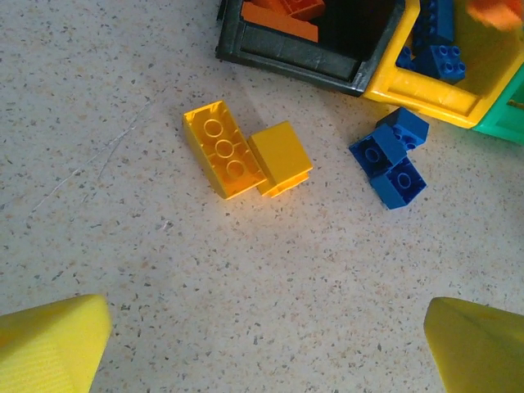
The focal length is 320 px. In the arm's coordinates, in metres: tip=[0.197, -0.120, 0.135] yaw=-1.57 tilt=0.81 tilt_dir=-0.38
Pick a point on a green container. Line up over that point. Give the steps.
Green container: pixel (503, 122)
Going straight down, the gripper lands at: (196, 294)
Offset right in the image ~ 0.264 m
Offset up in the image ~ 0.153 m
Image right, in the arm's axes = (cos(yaw), sin(yaw)) = (cos(-1.57), sin(-1.57)) = (0.001, -1.000)
Image up, in the arm's axes = (-sin(yaw), cos(yaw)) = (1.000, 0.001)
Move = offset right * image right + offset up * image up = 0.264 * (0.001, -1.000) + 0.153 * (1.000, 0.001) = (0.153, -0.264) m
Goal = tip + move = (0.197, -0.120) + (0.153, -0.264) = (0.350, -0.384) m
Length of the move = sqrt(0.153**2 + (-0.264)**2) = 0.305 m
Lined up before the move (within 0.02 m)? 0.305 >= 0.02, so no
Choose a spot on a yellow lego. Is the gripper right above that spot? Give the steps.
Yellow lego: pixel (281, 155)
Going straight down, the gripper lands at: (196, 294)
Offset right in the image ~ 0.046 m
Offset up in the image ~ 0.091 m
Image right, in the arm's axes = (cos(yaw), sin(yaw)) = (cos(-1.57), sin(-1.57)) = (0.001, -1.000)
Image up, in the arm's axes = (-sin(yaw), cos(yaw)) = (1.000, 0.001)
Move = offset right * image right + offset up * image up = 0.046 * (0.001, -1.000) + 0.091 * (1.000, 0.001) = (0.091, -0.046) m
Goal = tip + move = (0.197, -0.120) + (0.091, -0.046) = (0.288, -0.166) m
Length of the move = sqrt(0.091**2 + (-0.046)**2) = 0.102 m
Lined up (within 0.02 m)? 0.102 >= 0.02, so no
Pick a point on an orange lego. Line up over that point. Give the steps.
Orange lego: pixel (264, 16)
Going straight down, the gripper lands at: (196, 294)
Offset right in the image ~ 0.031 m
Offset up in the image ~ 0.197 m
Image right, in the arm's axes = (cos(yaw), sin(yaw)) = (cos(-1.57), sin(-1.57)) = (0.001, -1.000)
Image up, in the arm's axes = (-sin(yaw), cos(yaw)) = (1.000, 0.001)
Move = offset right * image right + offset up * image up = 0.031 * (0.001, -1.000) + 0.197 * (1.000, 0.001) = (0.197, -0.031) m
Goal = tip + move = (0.197, -0.120) + (0.197, -0.031) = (0.394, -0.151) m
Length of the move = sqrt(0.197**2 + (-0.031)**2) = 0.199 m
Lined up before the move (within 0.02 m)? 0.199 >= 0.02, so no
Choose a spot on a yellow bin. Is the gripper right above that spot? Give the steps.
Yellow bin: pixel (492, 56)
Going straight down, the gripper lands at: (196, 294)
Offset right in the image ~ 0.232 m
Offset up in the image ~ 0.199 m
Image right, in the arm's axes = (cos(yaw), sin(yaw)) = (cos(-1.57), sin(-1.57)) = (0.001, -1.000)
Image up, in the arm's axes = (-sin(yaw), cos(yaw)) = (1.000, 0.001)
Move = offset right * image right + offset up * image up = 0.232 * (0.001, -1.000) + 0.199 * (1.000, 0.001) = (0.199, -0.232) m
Goal = tip + move = (0.197, -0.120) + (0.199, -0.232) = (0.396, -0.352) m
Length of the move = sqrt(0.199**2 + (-0.232)**2) = 0.306 m
Lined up (within 0.02 m)? 0.306 >= 0.02, so no
